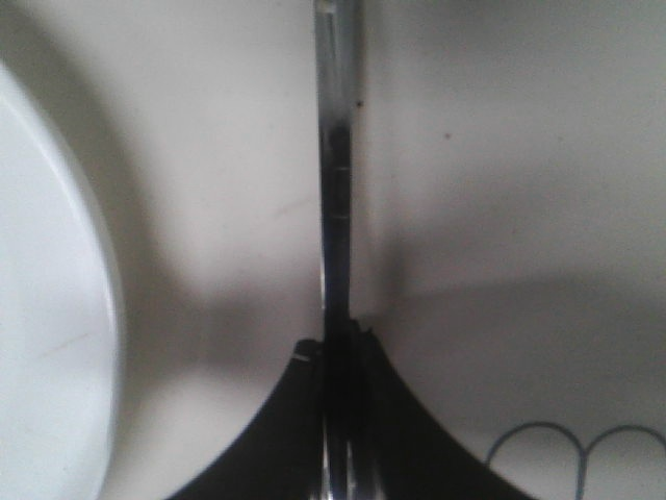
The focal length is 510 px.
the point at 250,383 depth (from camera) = 13.2 cm
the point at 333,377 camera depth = 12.4 cm
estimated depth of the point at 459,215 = 12.1 cm
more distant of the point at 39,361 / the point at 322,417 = the point at 39,361
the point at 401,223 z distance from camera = 12.2 cm
